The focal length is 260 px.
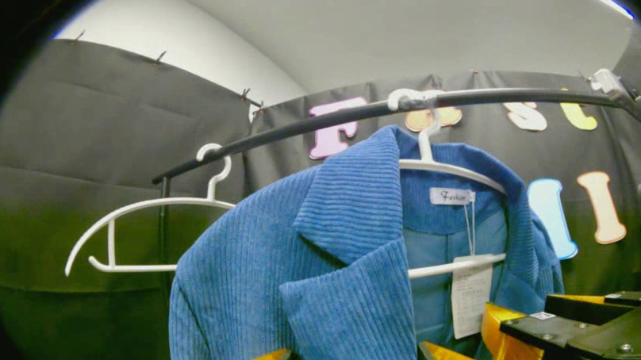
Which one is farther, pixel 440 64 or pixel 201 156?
pixel 440 64

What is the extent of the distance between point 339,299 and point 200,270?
0.087 m

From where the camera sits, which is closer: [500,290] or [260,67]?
[500,290]

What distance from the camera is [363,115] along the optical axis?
0.857 feet

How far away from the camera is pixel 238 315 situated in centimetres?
12.5

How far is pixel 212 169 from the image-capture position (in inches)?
42.56

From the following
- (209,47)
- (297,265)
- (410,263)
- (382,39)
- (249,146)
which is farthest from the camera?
(382,39)

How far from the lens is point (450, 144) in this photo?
229 millimetres

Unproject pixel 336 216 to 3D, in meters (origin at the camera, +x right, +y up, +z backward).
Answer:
(0.010, -0.025, -0.150)

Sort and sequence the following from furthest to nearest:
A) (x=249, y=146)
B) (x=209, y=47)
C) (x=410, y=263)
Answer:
(x=209, y=47) > (x=249, y=146) > (x=410, y=263)

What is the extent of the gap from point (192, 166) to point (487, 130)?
3.074 feet

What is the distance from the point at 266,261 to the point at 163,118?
1.083 metres

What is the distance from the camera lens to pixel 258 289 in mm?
134

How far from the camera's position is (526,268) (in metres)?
0.170

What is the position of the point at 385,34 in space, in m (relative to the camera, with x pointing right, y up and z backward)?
(0.541, 1.600, -1.980)

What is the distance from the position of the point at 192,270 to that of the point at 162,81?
121.5 cm

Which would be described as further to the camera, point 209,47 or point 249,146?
point 209,47

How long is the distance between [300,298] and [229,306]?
45 millimetres

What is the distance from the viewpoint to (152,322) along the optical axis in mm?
626

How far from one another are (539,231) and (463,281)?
0.419 feet

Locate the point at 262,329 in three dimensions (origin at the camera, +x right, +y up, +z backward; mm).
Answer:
(-37, -97, -123)

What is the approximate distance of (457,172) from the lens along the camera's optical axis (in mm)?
212

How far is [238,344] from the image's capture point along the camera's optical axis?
0.117 m
